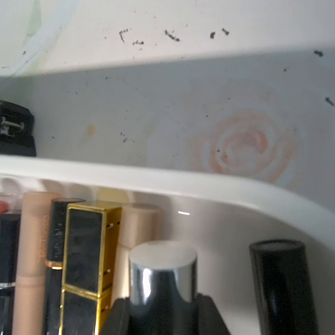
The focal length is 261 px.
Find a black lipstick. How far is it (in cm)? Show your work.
Location: (279, 300)
Endpoints: (258, 316), (315, 308)
Apparent span = √((315 − 258)² + (316 − 308)²) = 58 px
Physical span ≈ 1.9 cm
Distance from the camera = focal length × physical span ÷ apparent span = 261 × 1.9 ÷ 58 = 8.5 cm
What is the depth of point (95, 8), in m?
0.163
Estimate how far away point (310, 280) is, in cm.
9.4
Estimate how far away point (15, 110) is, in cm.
16.4
